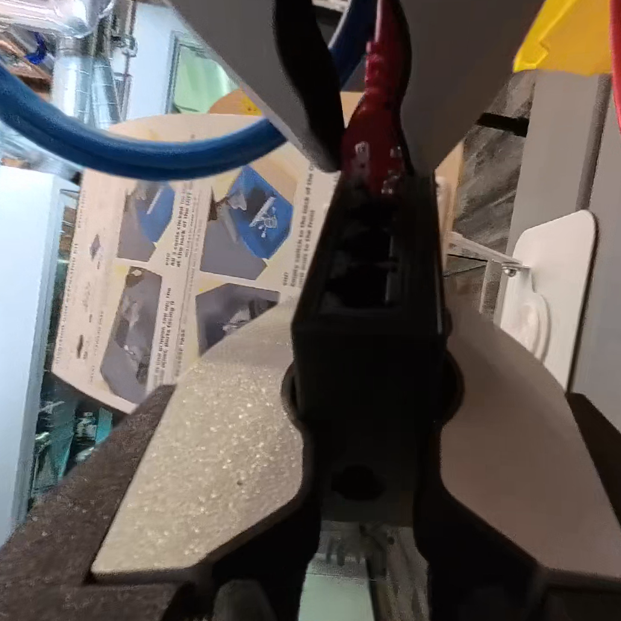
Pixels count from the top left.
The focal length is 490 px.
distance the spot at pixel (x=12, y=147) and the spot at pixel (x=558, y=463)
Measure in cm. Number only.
347.9

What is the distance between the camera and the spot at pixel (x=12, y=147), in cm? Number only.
299.5

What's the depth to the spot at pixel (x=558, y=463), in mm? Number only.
72

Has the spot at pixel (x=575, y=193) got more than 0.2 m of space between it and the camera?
yes

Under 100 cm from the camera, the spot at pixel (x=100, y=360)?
yes

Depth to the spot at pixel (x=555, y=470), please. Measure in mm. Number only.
71

